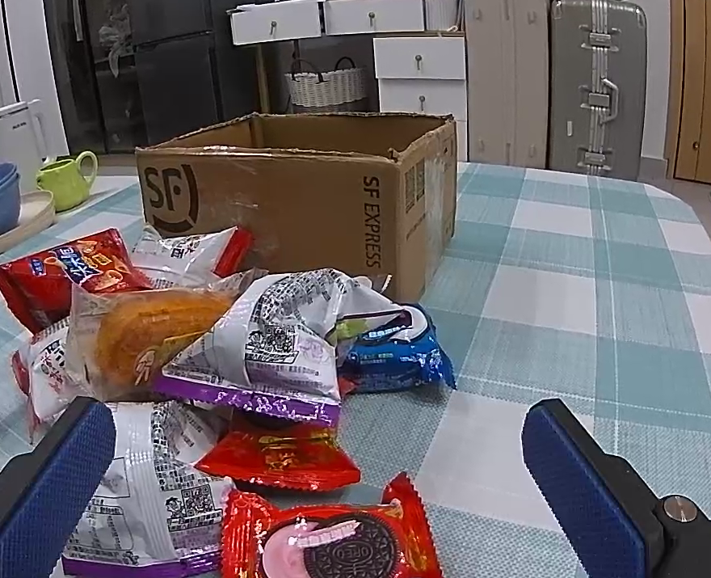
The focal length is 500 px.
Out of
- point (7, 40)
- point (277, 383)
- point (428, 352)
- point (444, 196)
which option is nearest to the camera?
point (277, 383)

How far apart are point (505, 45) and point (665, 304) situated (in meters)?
1.622

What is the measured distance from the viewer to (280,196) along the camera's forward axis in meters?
0.295

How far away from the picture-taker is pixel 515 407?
0.841ft

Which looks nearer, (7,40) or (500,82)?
(500,82)

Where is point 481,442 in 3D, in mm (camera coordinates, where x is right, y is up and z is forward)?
(64, -77, 236)

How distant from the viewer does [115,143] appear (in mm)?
2857

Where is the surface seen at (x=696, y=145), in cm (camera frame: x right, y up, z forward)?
(164.3, 64.9, 188.4)

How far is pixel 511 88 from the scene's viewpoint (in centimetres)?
170.8

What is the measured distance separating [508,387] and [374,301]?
0.339ft

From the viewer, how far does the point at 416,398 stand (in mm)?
268

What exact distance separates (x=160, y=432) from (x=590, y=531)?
0.170 meters

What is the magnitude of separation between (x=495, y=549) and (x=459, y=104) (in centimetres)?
189.0

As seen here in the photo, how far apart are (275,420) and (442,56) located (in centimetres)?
185.8

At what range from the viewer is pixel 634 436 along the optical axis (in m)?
0.225

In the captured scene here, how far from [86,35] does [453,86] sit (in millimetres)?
2340

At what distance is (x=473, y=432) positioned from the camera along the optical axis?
24.4 centimetres

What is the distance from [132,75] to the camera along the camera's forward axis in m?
2.518

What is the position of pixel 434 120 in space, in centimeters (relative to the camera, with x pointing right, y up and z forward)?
(6.7, 13.9, 39.2)

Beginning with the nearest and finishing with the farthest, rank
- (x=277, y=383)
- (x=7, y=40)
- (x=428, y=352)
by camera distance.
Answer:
(x=277, y=383) → (x=428, y=352) → (x=7, y=40)

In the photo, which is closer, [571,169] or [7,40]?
[571,169]

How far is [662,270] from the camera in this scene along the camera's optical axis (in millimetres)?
369
